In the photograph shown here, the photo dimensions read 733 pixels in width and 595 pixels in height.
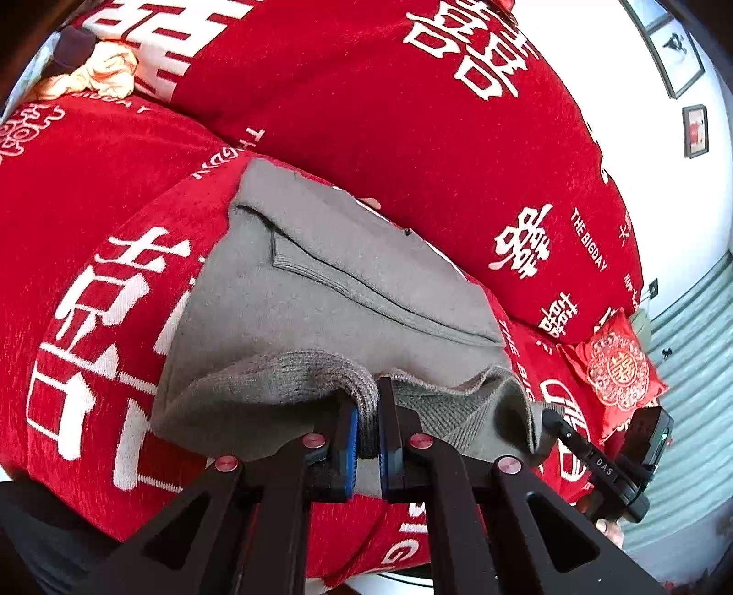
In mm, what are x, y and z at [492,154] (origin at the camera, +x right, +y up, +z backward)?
(230, 295, -432)

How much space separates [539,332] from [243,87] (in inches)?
36.99

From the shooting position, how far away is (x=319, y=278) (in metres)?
0.250

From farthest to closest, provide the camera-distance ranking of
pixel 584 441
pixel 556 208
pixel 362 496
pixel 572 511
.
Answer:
pixel 556 208 > pixel 584 441 > pixel 362 496 > pixel 572 511

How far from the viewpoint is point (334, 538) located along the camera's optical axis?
0.152 metres

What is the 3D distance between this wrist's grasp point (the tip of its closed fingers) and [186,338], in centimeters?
11.8

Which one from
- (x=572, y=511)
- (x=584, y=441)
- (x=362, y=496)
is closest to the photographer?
(x=572, y=511)

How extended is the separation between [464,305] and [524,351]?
12.29 inches

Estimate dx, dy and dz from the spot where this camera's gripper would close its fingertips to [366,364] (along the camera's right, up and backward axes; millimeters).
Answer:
(-2, -9, -104)

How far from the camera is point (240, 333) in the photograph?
17.8 centimetres

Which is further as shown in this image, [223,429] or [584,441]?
[584,441]

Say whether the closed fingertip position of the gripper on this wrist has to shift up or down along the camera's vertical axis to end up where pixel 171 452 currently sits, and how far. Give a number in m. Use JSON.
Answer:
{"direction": "down", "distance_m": 0.047}

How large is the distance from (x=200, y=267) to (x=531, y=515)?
24.1cm

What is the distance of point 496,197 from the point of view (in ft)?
1.585

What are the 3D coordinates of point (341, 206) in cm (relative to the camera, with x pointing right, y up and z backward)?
(-4.2, 15.8, -39.7)

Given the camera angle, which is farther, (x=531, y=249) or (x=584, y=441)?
(x=531, y=249)

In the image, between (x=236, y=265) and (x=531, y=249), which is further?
(x=531, y=249)

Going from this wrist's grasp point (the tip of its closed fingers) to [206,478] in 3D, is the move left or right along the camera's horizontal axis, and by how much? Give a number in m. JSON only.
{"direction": "left", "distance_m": 0.043}

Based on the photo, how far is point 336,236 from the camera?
0.300 m

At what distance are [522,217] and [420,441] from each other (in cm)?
59.4

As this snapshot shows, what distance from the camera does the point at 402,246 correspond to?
1.439 feet

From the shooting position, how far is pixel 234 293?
0.190m

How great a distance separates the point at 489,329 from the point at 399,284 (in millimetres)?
169

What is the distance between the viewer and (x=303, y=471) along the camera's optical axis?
0.214 ft

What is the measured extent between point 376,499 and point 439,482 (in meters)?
0.160

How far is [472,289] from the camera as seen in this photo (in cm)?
47.1

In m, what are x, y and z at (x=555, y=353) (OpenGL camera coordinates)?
(0.598, -0.131, -0.762)
